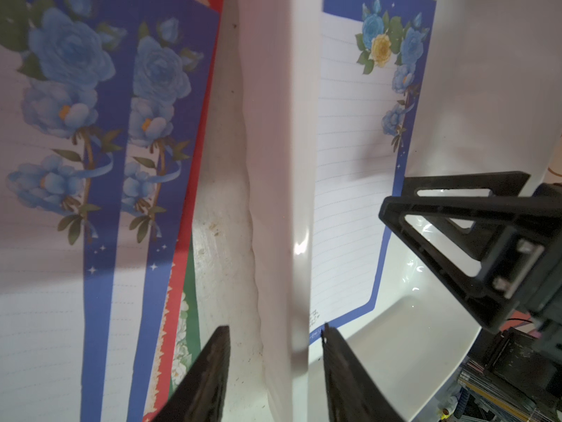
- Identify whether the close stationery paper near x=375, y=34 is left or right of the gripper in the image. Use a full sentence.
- The lateral correction needed for the close stationery paper near x=375, y=34 is to the right.
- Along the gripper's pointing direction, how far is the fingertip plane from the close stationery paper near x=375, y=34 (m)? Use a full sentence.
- The fingertips would come level with the close stationery paper near x=375, y=34 after a forward move of 0.114 meters.
